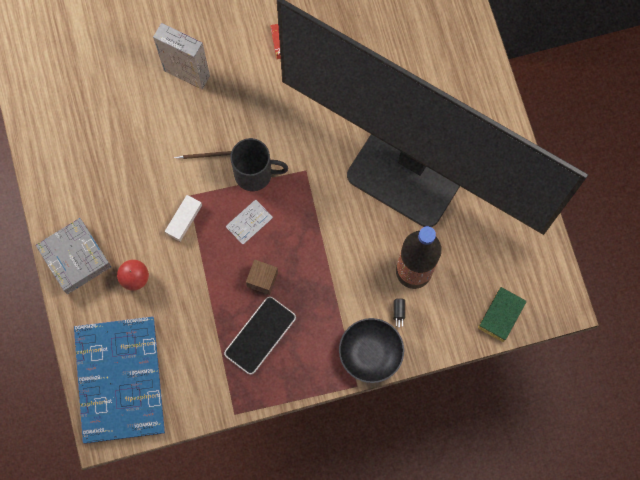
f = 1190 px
Using depth, how far is the box at x=73, y=256 from the phone at x=260, y=335 (metres)?
=> 0.42
Range to the box at x=73, y=256 (metres)?
=> 2.43
Camera-to-cube at x=262, y=277 range (metres)?
=> 2.41
The phone at x=260, y=335 is how far from the camera (metres)?
=> 2.42
Distance of the block at x=183, y=218 from the lens (metres)?
=> 2.46
